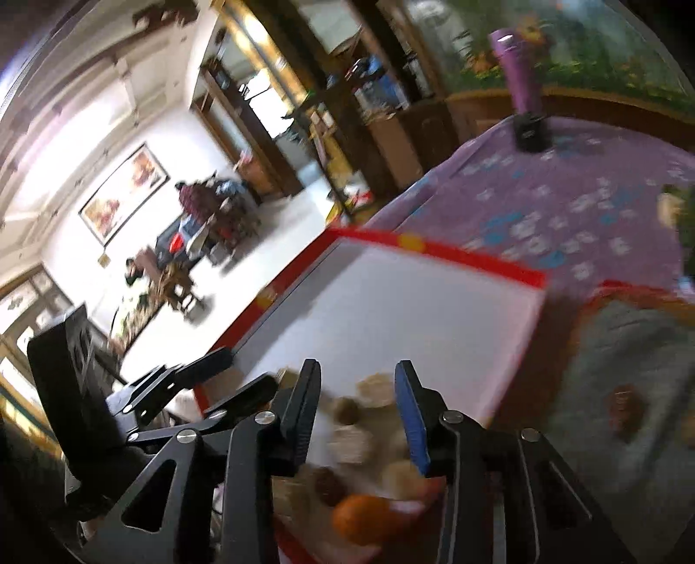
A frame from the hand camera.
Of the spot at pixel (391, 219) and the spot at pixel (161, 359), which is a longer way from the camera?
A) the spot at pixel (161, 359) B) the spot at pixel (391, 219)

A)

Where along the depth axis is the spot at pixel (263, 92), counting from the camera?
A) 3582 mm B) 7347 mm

A)

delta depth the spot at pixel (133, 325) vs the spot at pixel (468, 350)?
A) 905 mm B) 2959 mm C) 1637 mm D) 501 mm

B)

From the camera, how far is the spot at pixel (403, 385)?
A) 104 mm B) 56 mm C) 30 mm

A)

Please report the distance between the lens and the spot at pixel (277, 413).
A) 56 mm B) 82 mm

B)

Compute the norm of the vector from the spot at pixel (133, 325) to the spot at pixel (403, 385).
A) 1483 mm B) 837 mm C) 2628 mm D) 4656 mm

D)

